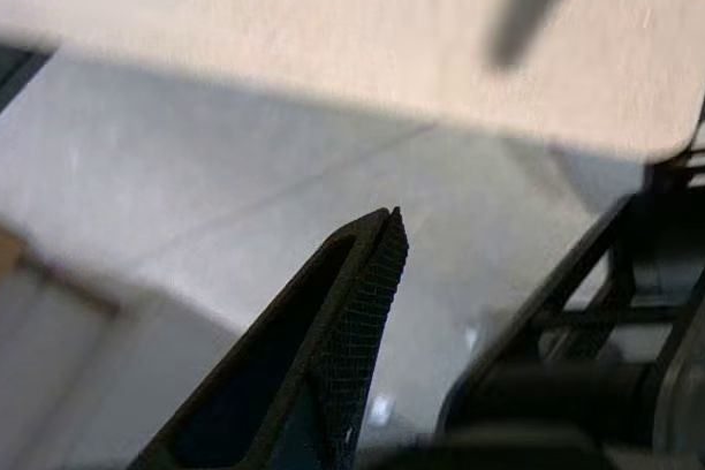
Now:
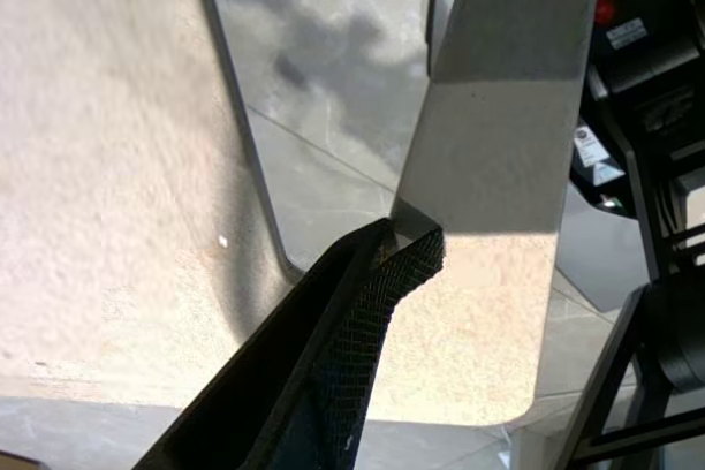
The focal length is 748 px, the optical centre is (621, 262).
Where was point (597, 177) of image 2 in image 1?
hidden
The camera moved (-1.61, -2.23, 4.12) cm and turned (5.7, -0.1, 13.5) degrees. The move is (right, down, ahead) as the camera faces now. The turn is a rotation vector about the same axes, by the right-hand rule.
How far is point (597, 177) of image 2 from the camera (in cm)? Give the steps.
Same point in image 1: hidden, so can't triangulate
Estimated depth ≈ 99.9 cm
